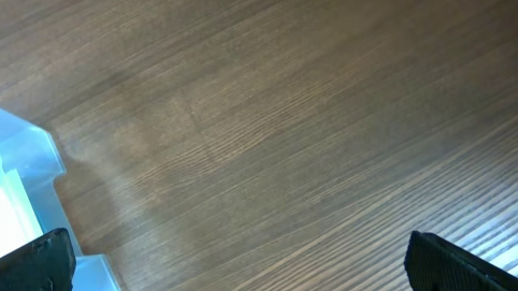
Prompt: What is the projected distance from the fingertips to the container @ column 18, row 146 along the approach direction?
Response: Looks like 21.9 cm.

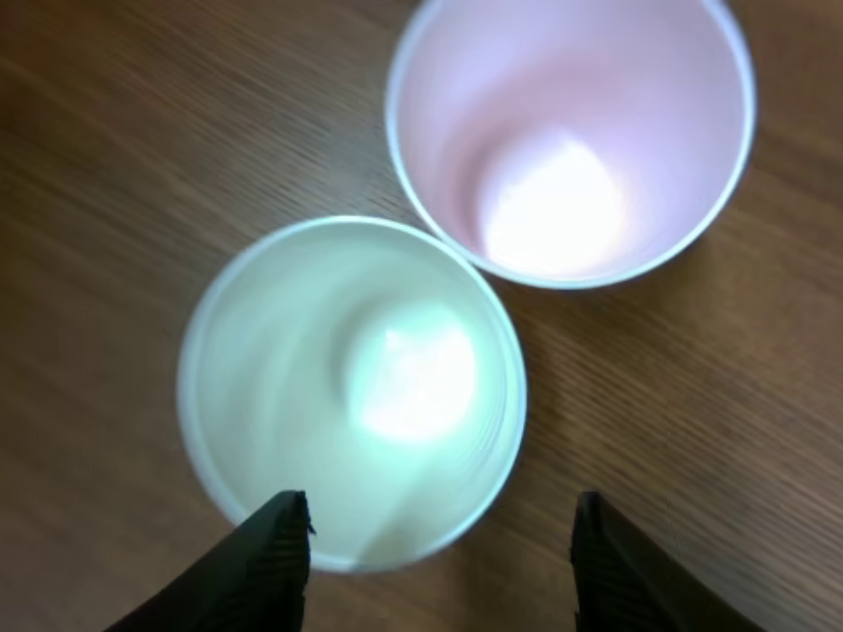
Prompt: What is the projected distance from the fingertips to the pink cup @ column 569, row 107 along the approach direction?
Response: Looks like 13.4 cm.

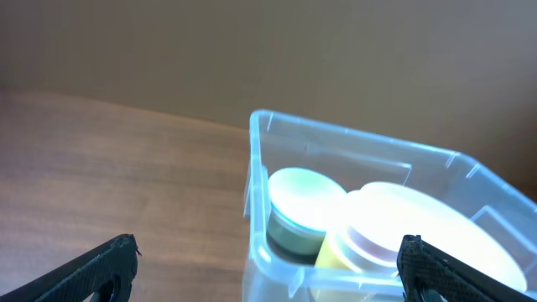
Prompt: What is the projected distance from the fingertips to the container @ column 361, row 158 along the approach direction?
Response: Looks like 32.7 cm.

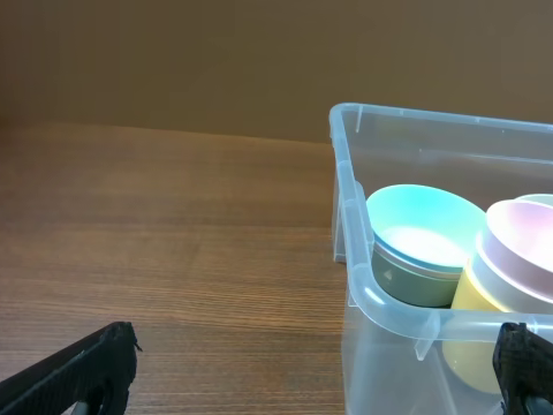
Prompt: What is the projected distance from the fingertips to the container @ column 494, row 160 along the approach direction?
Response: Looks like 31.3 cm.

